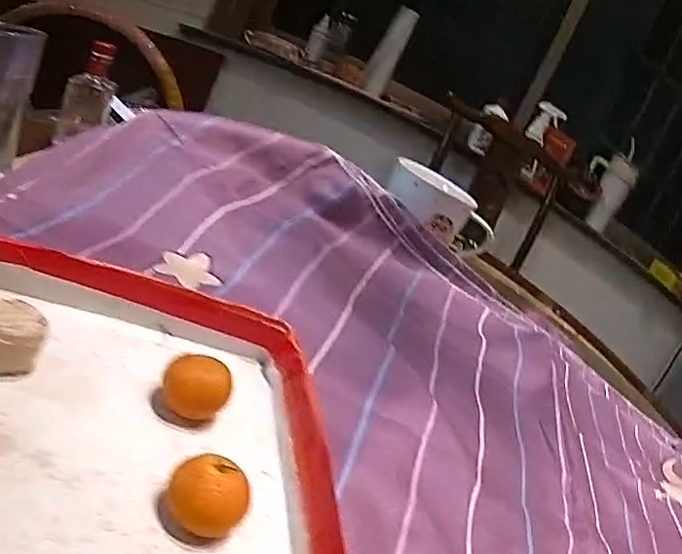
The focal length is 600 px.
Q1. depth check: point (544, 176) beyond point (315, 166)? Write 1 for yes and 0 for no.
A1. 1

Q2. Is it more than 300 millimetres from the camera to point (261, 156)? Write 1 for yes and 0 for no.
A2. 1

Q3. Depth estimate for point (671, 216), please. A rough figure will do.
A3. 1902 millimetres.

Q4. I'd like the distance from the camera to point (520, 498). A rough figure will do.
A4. Looks like 377 millimetres.

